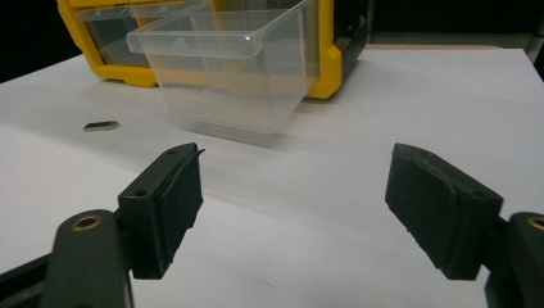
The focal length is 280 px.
estimated depth of the drawer located at x=234, y=71: 20 cm
sensor-to-organizer located at x=327, y=60 distance: 26 cm
more distant: the point at x=212, y=131 or the point at x=417, y=222: the point at x=212, y=131
